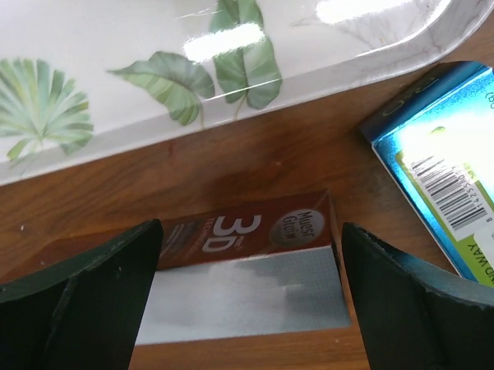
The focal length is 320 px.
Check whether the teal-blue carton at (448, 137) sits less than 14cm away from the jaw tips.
yep

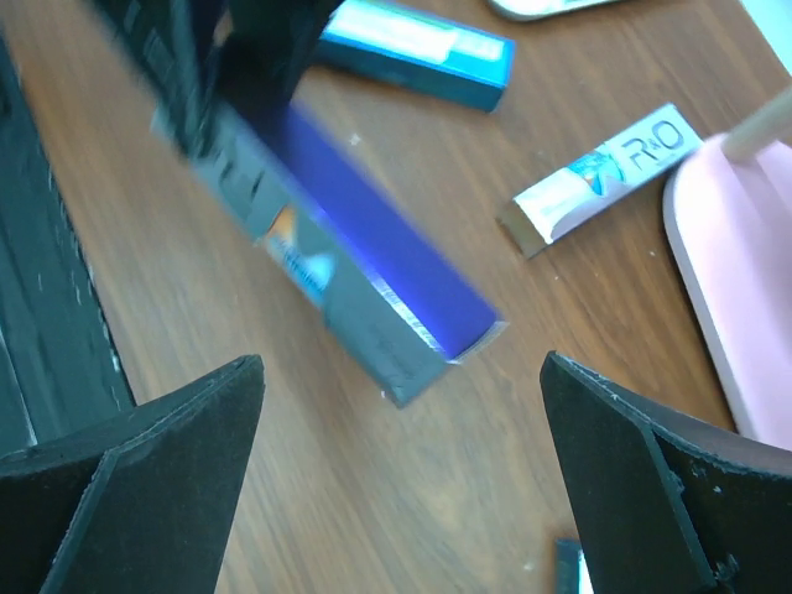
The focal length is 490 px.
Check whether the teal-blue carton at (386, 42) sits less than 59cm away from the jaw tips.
yep

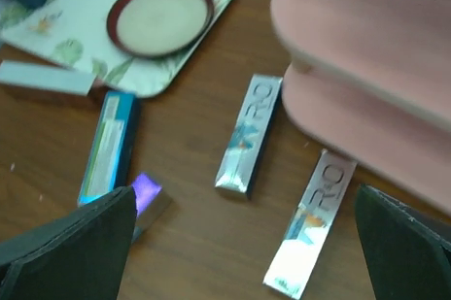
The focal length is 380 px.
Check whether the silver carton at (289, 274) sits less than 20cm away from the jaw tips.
nope

